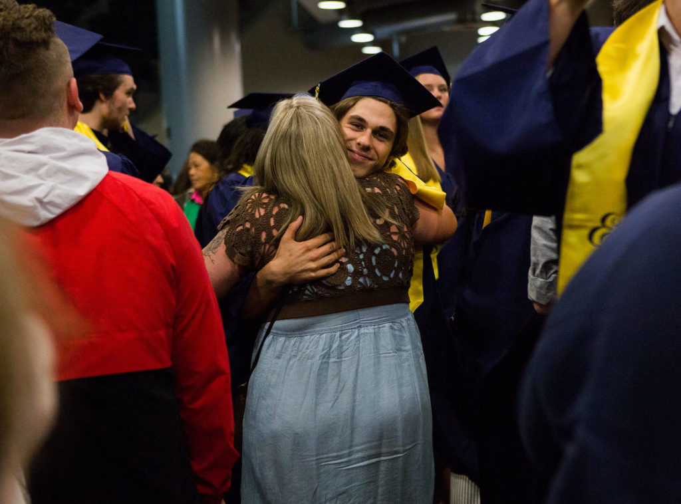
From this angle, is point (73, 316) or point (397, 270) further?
point (397, 270)

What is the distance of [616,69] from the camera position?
1.10 m

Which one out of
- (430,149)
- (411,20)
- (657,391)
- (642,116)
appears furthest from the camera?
(411,20)

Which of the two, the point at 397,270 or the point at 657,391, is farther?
the point at 397,270

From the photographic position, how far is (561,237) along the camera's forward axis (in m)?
1.10

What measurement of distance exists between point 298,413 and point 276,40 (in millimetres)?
9961

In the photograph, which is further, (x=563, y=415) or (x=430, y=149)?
(x=430, y=149)

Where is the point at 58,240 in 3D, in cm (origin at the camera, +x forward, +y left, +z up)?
(133, 57, 2)

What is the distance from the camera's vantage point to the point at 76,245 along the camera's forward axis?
1.35 m

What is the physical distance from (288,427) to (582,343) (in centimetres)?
131

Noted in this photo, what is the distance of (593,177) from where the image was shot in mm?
1041

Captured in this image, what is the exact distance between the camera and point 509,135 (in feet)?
3.44

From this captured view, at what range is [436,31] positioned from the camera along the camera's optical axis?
11141mm

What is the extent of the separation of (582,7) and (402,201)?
102 cm

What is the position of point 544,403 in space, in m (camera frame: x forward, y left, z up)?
(0.59, -0.18, -0.14)

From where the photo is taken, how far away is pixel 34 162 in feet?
4.38

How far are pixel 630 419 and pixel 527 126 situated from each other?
0.61 meters

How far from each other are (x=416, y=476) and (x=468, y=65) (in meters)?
1.24

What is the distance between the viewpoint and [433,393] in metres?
2.61

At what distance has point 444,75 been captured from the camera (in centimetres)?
361

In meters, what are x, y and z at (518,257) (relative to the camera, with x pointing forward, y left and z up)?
(1.91, -0.51, -0.02)

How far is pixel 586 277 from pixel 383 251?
130 centimetres

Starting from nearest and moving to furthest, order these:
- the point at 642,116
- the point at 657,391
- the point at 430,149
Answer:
1. the point at 657,391
2. the point at 642,116
3. the point at 430,149
